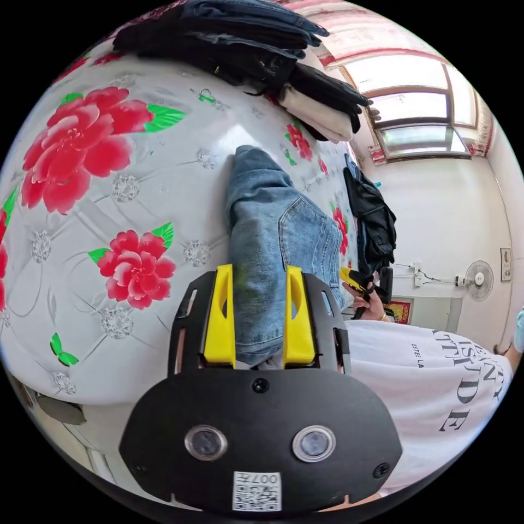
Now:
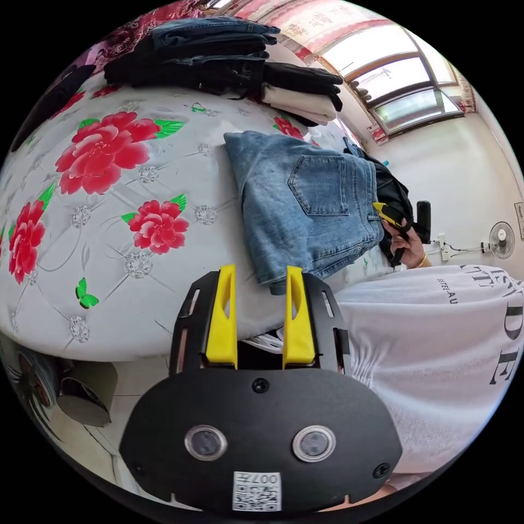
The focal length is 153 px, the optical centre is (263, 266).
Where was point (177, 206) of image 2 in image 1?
[161, 241]
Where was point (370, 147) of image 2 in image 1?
[366, 165]
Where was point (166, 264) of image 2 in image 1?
[149, 321]
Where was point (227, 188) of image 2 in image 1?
[225, 216]
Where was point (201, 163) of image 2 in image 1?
[197, 177]
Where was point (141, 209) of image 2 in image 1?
[113, 244]
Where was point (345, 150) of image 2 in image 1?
[344, 170]
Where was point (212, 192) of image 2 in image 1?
[207, 222]
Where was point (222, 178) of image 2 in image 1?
[221, 201]
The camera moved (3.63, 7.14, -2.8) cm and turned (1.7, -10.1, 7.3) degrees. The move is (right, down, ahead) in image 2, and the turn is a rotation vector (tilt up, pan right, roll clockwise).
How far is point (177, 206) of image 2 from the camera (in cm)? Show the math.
Same point in image 1: (161, 241)
Lens distortion: too large to triangulate
Estimated depth ≈ 17.9 cm
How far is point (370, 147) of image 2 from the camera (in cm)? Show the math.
Same point in image 1: (366, 165)
Lens distortion: too large to triangulate
Estimated depth ≈ 146.8 cm
